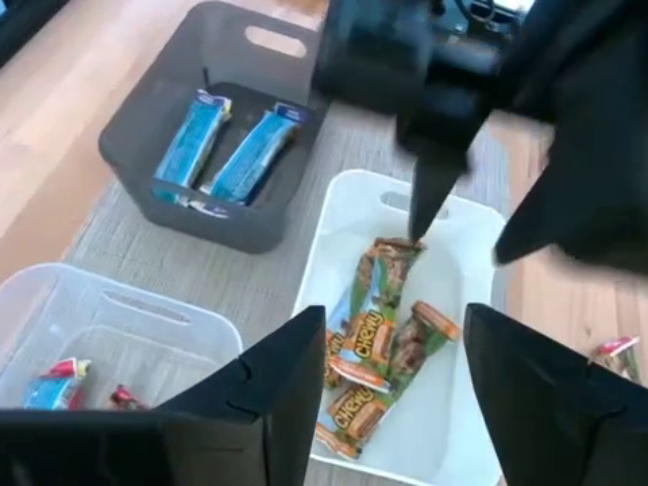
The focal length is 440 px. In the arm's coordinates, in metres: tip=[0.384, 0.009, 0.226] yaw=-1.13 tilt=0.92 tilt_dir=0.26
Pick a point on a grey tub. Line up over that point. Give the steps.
Grey tub: at (137, 135)
Where the gripper would land: (283, 443)
Gap right in the picture ≈ -0.134 m
Gap up in the picture ≈ 0.205 m
Picture right, in the arm's axes = (cos(yaw), sin(yaw)) = (cos(-1.13), sin(-1.13)) = (0.427, -0.904)
Picture up, in the arm's axes = (-sin(yaw), cos(yaw)) = (0.904, 0.427)
Move = gap right · picture right + gap up · picture up = -0.134 · (0.427, -0.904) + 0.205 · (0.904, 0.427) = (0.128, 0.209) m
New position = tip + move = (0.384, 0.009) + (0.128, 0.209) = (0.512, 0.218) m
Distance to move = √(0.128² + 0.209²) = 0.245 m
Already lined up (within 0.02 m)? 0.245 ≥ 0.02, so no
